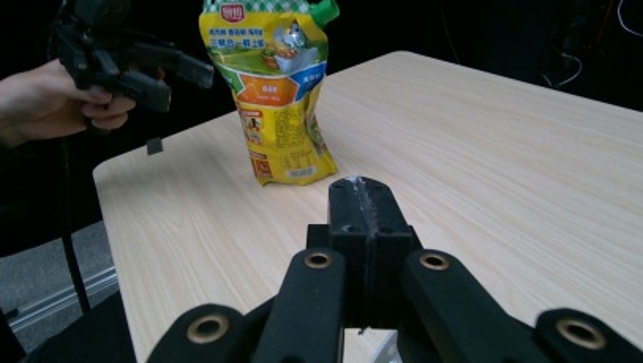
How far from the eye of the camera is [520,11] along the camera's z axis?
1.24 m

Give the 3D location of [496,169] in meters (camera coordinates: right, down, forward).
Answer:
(0.190, -0.013, 0.371)

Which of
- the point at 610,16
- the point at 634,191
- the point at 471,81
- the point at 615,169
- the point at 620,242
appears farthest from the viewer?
the point at 610,16

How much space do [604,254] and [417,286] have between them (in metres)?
0.30

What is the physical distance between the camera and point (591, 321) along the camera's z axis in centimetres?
5.4

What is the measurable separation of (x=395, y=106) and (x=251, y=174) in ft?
0.79

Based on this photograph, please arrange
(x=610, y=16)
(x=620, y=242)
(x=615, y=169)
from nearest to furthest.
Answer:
(x=620, y=242) < (x=615, y=169) < (x=610, y=16)

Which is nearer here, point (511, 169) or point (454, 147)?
point (511, 169)

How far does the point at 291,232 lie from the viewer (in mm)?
333

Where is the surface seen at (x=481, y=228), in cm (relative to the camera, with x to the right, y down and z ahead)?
(14.4, 4.2, 30.9)

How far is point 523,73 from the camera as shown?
132.6 centimetres

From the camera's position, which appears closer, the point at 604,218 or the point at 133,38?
the point at 604,218

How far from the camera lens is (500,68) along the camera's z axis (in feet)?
4.53

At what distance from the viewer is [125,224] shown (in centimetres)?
37.3

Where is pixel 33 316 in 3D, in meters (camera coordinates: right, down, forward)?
(-0.921, 0.433, 1.098)

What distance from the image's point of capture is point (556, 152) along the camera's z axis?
382mm

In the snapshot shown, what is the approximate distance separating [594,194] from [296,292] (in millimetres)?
373

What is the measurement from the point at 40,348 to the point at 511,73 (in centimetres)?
156.8

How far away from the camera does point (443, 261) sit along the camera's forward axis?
69 millimetres

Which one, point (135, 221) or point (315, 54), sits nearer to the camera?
point (315, 54)

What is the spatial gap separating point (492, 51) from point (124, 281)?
1.50 metres

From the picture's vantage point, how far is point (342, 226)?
80 mm

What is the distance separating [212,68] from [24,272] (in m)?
1.37
